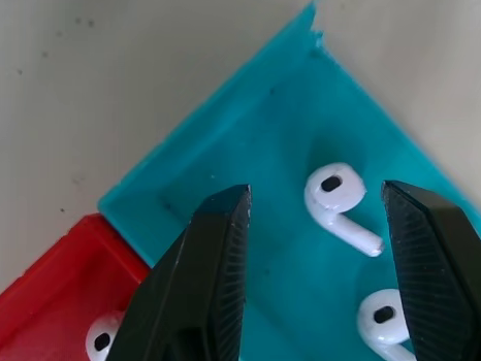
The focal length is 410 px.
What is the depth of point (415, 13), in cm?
14.0
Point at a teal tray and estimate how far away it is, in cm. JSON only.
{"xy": [292, 115], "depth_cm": 13.2}
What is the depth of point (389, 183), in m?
0.100
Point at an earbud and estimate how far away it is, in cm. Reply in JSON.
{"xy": [335, 188], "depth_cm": 12.6}
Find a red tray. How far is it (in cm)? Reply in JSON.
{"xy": [28, 347], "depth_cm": 13.2}
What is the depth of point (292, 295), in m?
0.132
